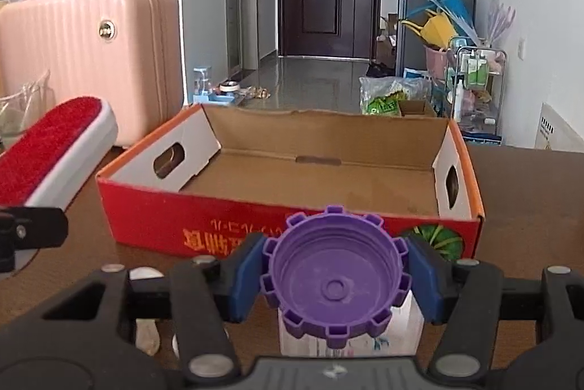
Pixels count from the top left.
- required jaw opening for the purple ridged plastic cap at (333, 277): 46 mm
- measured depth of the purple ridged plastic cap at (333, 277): 136 mm
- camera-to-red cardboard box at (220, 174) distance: 497 mm
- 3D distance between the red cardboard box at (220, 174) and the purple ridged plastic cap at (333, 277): 387 mm
